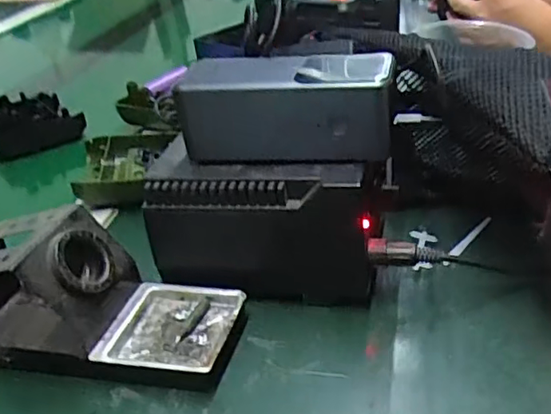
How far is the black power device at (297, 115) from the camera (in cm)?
35.5
